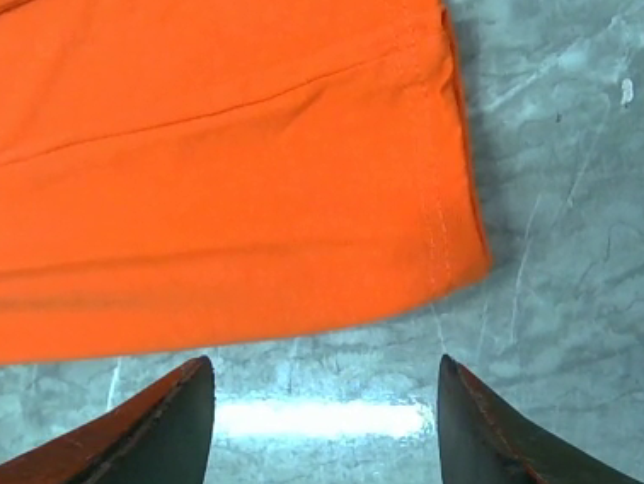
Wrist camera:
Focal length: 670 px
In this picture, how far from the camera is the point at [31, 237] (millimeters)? It's about 288 millimeters away.
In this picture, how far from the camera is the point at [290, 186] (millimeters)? It's about 241 millimeters away.
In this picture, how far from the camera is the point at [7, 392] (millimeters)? It's about 302 millimeters away.
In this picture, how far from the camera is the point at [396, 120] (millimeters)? It's about 222 millimeters away.
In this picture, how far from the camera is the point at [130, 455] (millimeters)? It's about 92 millimeters away.
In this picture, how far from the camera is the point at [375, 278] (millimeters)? It's about 223 millimeters away.
